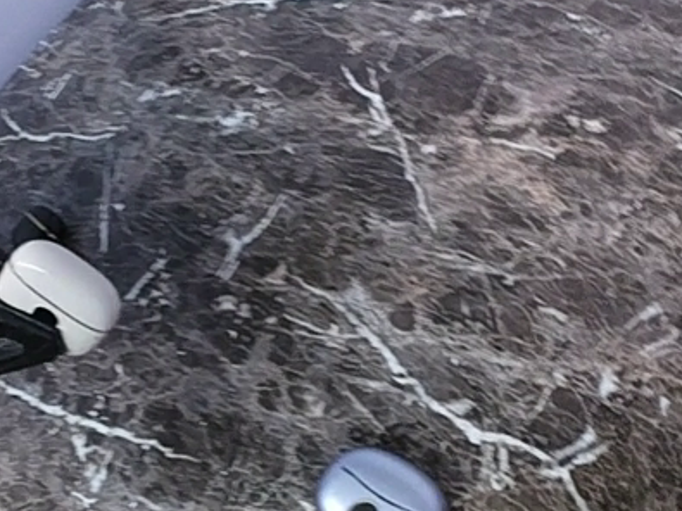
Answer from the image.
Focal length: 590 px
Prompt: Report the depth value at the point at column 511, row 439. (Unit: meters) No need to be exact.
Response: 0.27

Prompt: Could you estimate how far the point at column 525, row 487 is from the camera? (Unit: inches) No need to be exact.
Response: 10

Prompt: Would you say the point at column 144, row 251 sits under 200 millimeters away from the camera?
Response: No

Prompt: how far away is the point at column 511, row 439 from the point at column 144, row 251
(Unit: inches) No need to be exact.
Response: 11

